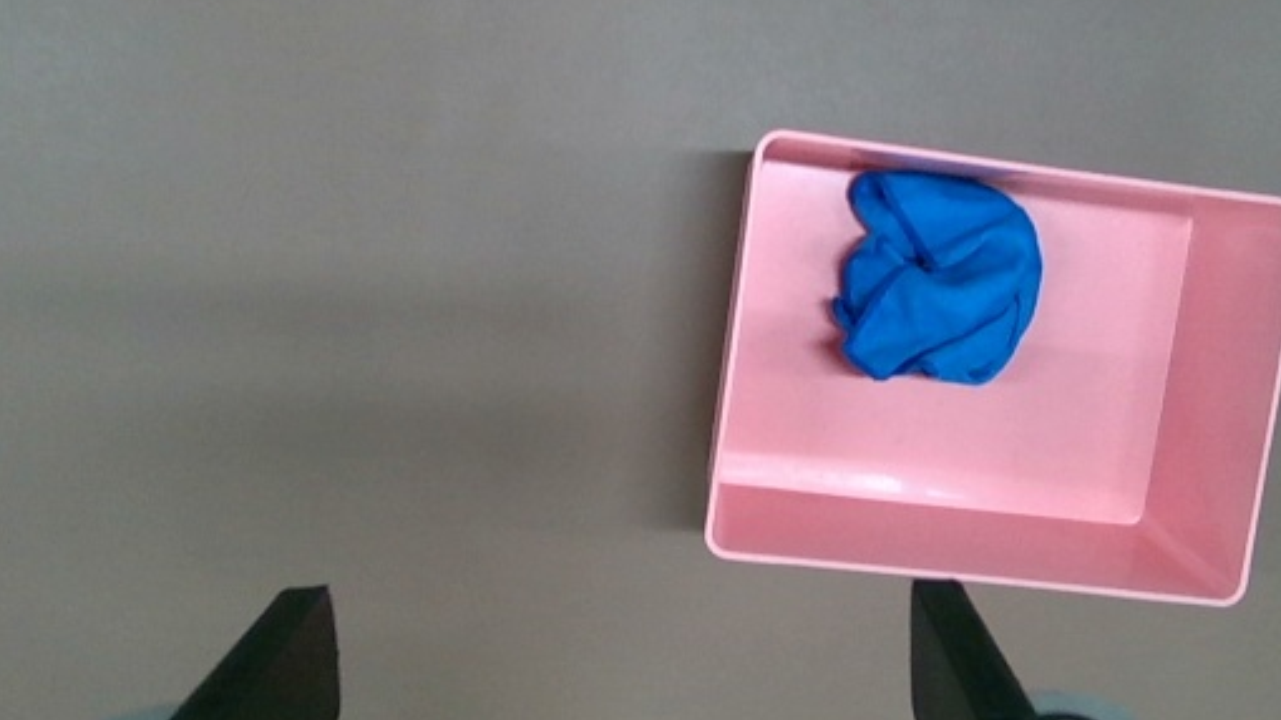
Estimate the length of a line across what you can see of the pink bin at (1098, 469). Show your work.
Actual size ≈ 32.8 cm
Edges: (729, 340), (1275, 414)
Apparent size = sqrt((1275 - 729)^2 + (414 - 340)^2) = 551 px
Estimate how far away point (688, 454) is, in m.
0.647
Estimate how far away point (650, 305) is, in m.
0.635
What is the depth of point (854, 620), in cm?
66.5
